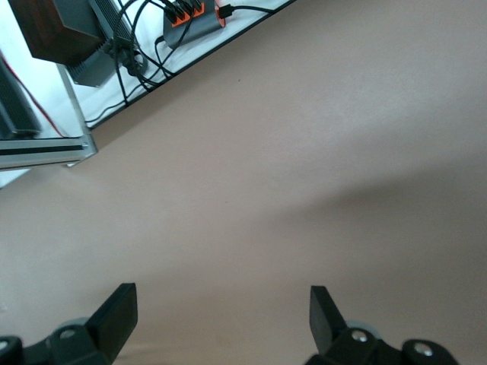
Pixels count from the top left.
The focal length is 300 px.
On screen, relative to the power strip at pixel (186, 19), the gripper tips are lower.
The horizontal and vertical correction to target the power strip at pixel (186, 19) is 7.6 centimeters left and 27.8 centimeters up.
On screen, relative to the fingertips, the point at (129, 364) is lower.
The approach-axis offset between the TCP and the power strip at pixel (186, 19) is 32.1 centimeters.
